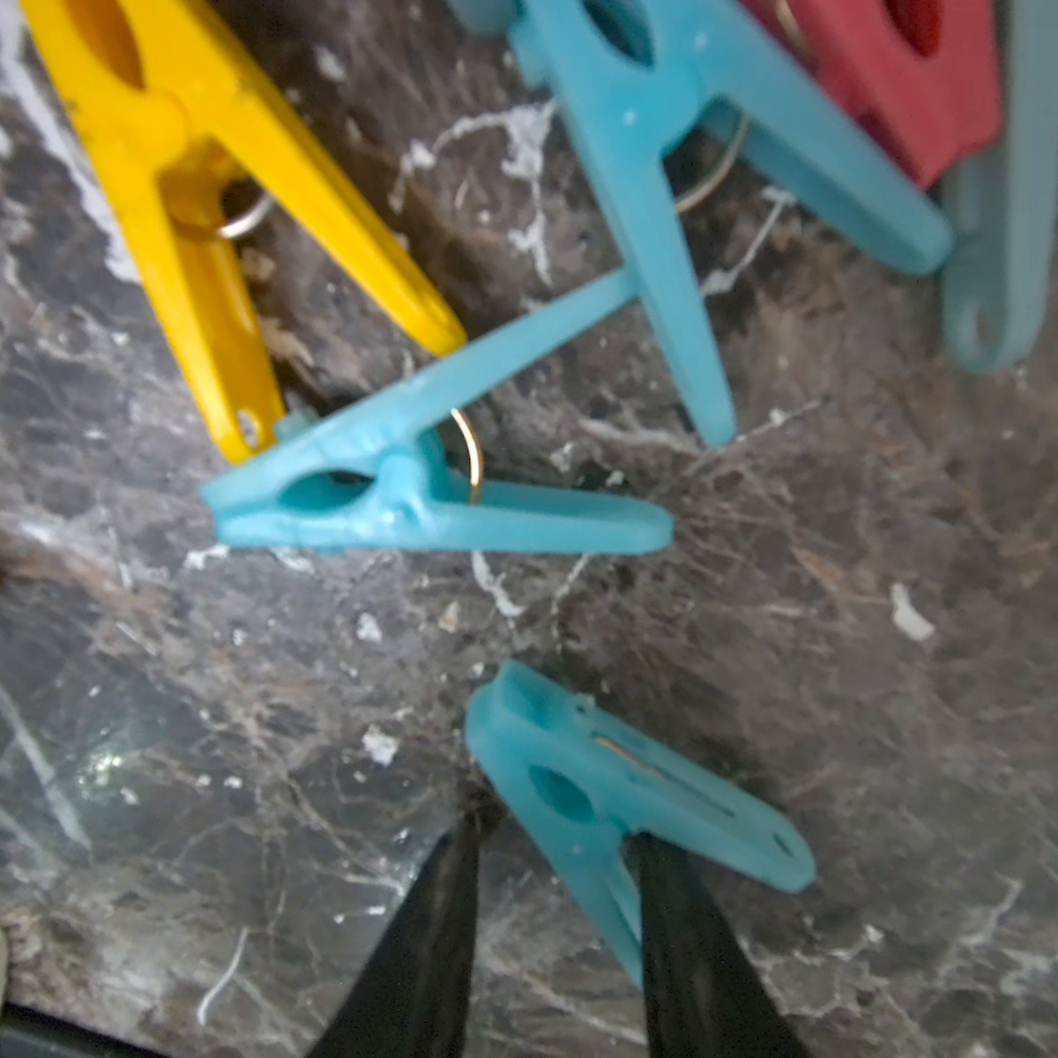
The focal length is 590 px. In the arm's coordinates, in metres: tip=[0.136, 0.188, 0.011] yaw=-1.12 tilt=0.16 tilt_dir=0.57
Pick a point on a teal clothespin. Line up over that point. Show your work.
Teal clothespin: at (629, 807)
Spot straight below the gripper: (558, 864)
Gap right in the image ≈ 0.010 m
Gap up in the image ≈ 0.018 m
Image right, in the arm's axes = (cos(yaw), sin(yaw)) = (cos(-1.12), sin(-1.12)) = (0.436, -0.900)
Image up, in the arm's axes = (-sin(yaw), cos(yaw)) = (0.900, 0.436)
Move = gap right · image right + gap up · image up = 0.010 · (0.436, -0.900) + 0.018 · (0.900, 0.436) = (0.021, -0.001) m
New position = tip + move = (0.136, 0.188) + (0.021, -0.001) = (0.157, 0.187) m
Distance to move = √(0.021² + (-0.001)²) = 0.021 m
Lined up before moving (within 0.02 m)? 0.021 ≥ 0.02, so no
